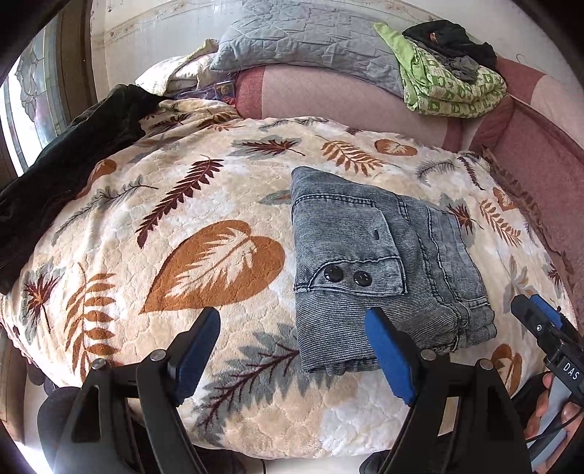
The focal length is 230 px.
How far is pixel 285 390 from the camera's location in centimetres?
15.2

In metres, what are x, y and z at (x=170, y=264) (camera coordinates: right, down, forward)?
(-0.129, 0.015, 0.215)

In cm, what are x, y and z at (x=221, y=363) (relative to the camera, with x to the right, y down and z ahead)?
(-5.7, 9.1, 15.9)

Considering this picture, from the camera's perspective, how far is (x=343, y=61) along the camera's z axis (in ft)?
1.514

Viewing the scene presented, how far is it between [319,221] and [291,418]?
17.1cm

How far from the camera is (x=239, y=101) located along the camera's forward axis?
57.6cm

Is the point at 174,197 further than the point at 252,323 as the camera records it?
Yes

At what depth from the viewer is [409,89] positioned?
44.9 centimetres

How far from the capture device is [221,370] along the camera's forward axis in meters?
0.156

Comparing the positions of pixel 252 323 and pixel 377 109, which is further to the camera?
pixel 377 109

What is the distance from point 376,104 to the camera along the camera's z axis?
0.538m

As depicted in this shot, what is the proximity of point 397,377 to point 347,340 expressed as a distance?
63mm

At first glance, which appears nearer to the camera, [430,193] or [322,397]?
[322,397]

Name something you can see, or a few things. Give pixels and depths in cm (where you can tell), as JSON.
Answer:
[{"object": "leaf-print blanket", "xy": [204, 204], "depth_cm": 28.9}, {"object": "dark garment", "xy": [69, 171]}]

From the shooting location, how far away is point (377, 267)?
0.167 metres

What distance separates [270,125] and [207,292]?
0.482 metres

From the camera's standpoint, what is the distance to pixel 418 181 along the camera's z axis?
14.83 inches

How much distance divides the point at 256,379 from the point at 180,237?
0.592 feet
